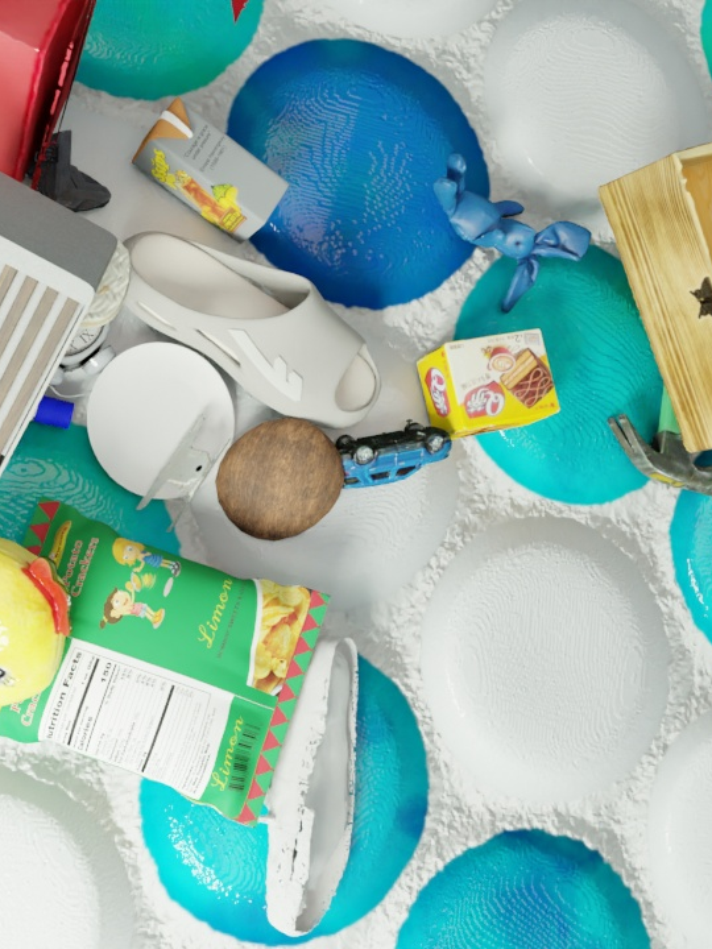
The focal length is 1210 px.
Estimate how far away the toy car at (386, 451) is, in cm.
109.6
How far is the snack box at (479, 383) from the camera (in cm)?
113.2
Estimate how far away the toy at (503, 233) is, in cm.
115.9
